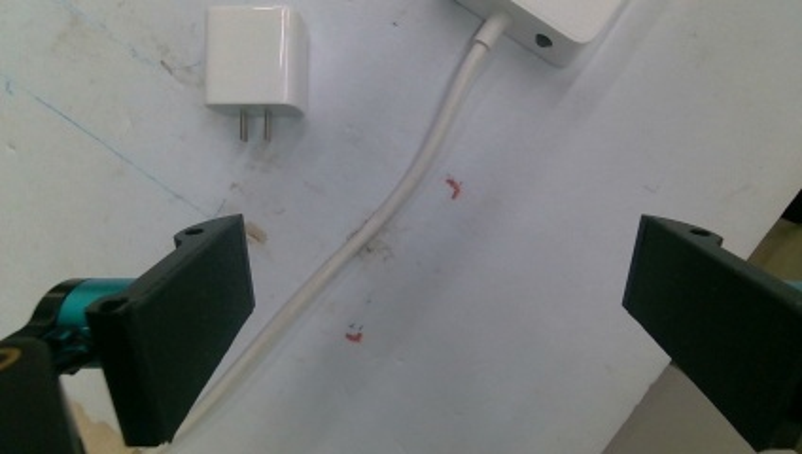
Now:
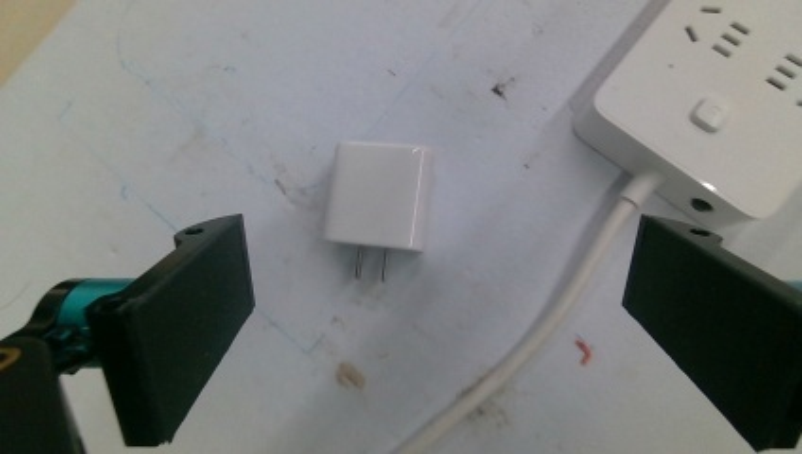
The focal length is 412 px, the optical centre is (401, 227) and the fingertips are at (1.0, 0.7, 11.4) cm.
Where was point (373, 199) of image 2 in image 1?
[246, 61]
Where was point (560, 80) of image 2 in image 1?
out of view
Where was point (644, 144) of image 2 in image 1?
out of view
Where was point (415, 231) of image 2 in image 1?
[288, 87]
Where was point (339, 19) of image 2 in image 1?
out of view
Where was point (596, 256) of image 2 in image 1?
[454, 101]
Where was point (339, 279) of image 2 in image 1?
[234, 148]
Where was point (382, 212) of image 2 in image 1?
[256, 72]
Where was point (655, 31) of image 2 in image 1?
out of view
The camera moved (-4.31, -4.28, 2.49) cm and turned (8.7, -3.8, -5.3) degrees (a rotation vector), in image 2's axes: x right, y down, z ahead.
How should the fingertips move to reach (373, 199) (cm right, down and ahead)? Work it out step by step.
Same point in image 1: (246, 61)
Lens distortion: small
Corrected for the turn = (246, 61) rotated by (-8.7, 3.8, 5.3) degrees = (295, 121)
Disparity in x = 295 − 373 = -78 px
Pixels from centre = 295 − 401 = -106 px
Depth = (focal length × move right − pixels from centre × move ahead) / disparity = (412 × (-4.31) − (-106) × 2.49) / (-78) = (-1775.72 − (-263.94)) / (-78) = -1511.78 / (-78) = 19.4 cm
Right of the camera = (x − centre x) × depth / focal length = (373 − 401) × 19.4 / 412 = -1.3 cm
Down from the camera = (y − centre y) × depth / focal length = (199 − 227) × 19.4 / 412 = -1.3 cm
From the fingertips = (right, down, depth) − fingertips = (-1.3, -1.3, 19.4) − (1.0, 0.7, 11.4) = (-2.3, -2.0, 8.0) cm
Between the fingers? no
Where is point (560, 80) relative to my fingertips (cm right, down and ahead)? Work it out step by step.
Same point in image 1: out of view, so can't triangulate
Depth ≈ 21.2 cm
Right of the camera = (x − centre x) × depth / focal length = (560 − 401) × 21.2 / 412 = 8.2 cm
Down from the camera = (y − centre y) × depth / focal length = (80 − 227) × 21.2 / 412 = -7.6 cm
From the fingertips = (right, down, depth) − fingertips = (8.2, -7.6, 21.2) − (1.0, 0.7, 11.4) = (7.2, -8.3, 9.8) cm
Between the fingers? no
